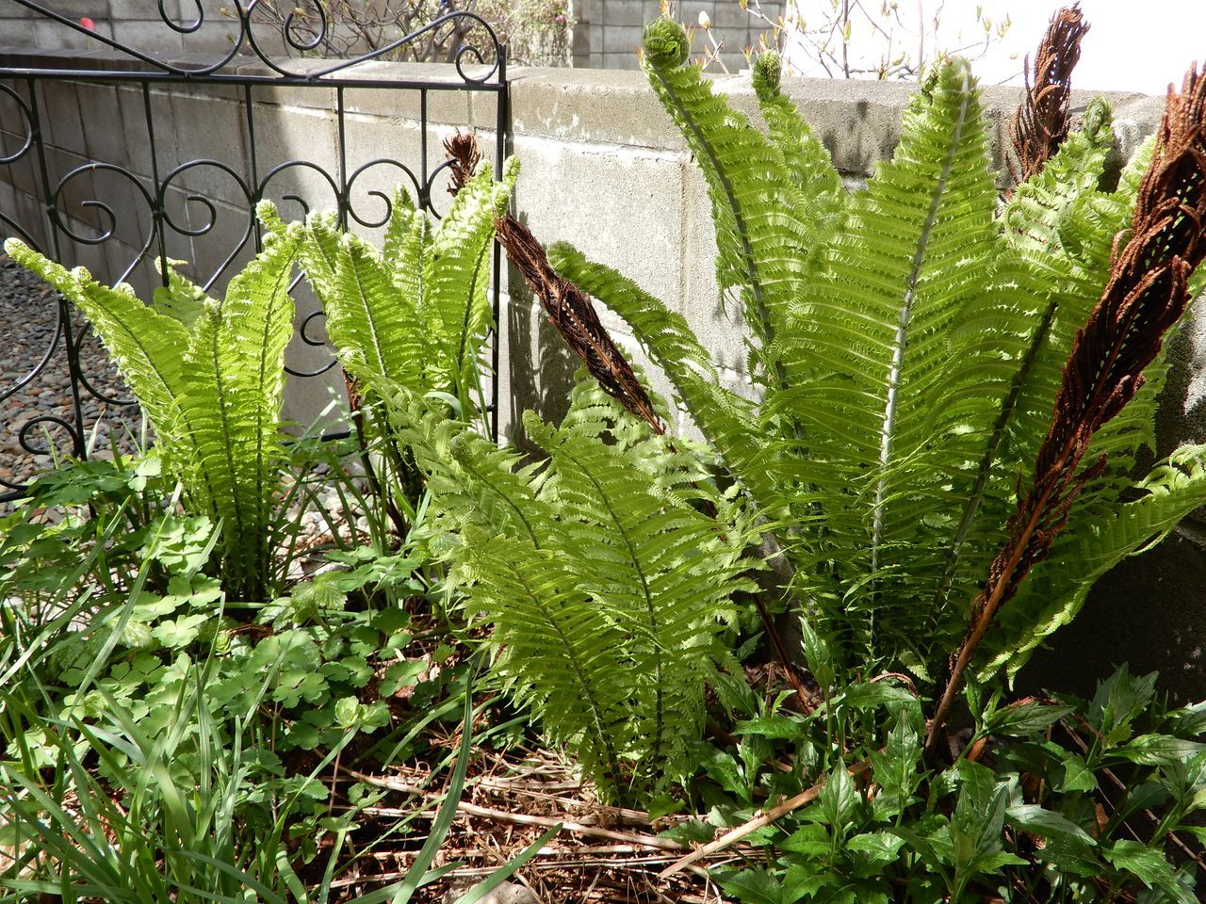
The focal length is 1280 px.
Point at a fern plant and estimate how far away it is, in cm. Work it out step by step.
Pixel: (590, 575)
Endpoints: (409, 391), (684, 766)
Size in the image = √((684 − 409)² + (766 − 391)²) = 465 px
Actual size ≈ 37.7 cm
Distance from the camera = focal length × actual size / size in the image = 1280 × 37.7 / 465 = 103.8 cm
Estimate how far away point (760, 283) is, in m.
1.05
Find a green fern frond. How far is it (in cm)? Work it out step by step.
Pixel: (901, 357)
Endpoints: (857, 607), (950, 68)
Size in the image = √((950 − 857)² + (607 − 68)²) = 547 px
Actual size ≈ 42.1 cm
Distance from the camera = focal length × actual size / size in the image = 1280 × 42.1 / 547 = 98.5 cm
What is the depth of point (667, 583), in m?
1.02
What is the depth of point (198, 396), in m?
1.38
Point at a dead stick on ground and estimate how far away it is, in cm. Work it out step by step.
Pixel: (524, 817)
Endpoints: (348, 771), (688, 848)
Size in the image = √((688 − 348)² + (848 − 771)²) = 349 px
Actual size ≈ 31.0 cm
Distance from the camera = focal length × actual size / size in the image = 1280 × 31.0 / 349 = 113.7 cm
